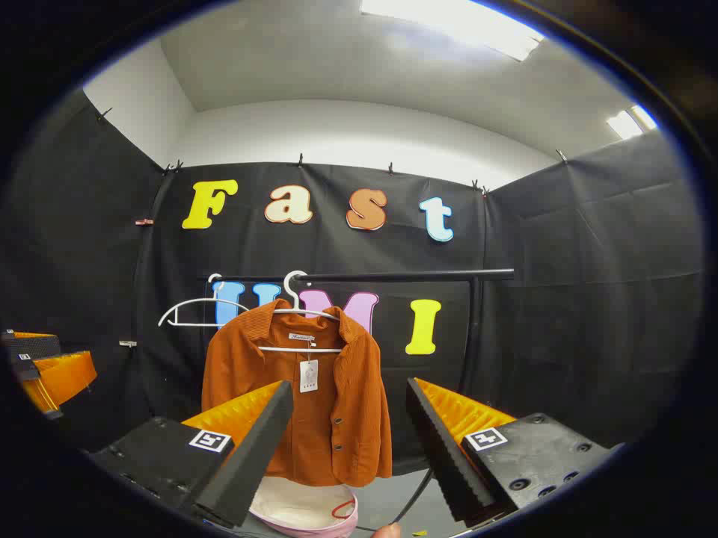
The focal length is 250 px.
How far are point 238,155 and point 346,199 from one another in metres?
0.87

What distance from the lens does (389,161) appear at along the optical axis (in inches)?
55.03

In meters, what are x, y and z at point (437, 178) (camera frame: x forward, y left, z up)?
(1.315, -0.488, 0.626)

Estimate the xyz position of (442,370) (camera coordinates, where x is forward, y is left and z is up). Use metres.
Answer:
(1.011, -0.410, -0.556)

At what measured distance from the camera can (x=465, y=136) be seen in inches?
67.27

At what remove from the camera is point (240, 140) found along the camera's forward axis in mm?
1309

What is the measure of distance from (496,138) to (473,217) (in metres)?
1.54

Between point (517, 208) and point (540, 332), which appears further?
point (517, 208)

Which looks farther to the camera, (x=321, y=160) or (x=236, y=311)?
(x=321, y=160)

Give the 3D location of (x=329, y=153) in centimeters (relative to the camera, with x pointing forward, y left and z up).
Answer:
(131.9, 17.5, 81.7)

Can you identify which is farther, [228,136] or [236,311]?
[228,136]

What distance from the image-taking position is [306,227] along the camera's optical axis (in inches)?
42.62

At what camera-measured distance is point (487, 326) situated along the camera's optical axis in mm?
1087

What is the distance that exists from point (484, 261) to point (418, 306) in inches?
20.50

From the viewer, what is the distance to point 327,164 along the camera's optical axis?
118.7 centimetres

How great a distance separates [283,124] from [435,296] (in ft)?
5.61

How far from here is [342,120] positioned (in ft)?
5.03

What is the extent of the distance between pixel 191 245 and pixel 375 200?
0.97m

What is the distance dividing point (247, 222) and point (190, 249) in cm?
33.5

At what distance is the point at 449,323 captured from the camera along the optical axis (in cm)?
107.4

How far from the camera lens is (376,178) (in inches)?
47.96
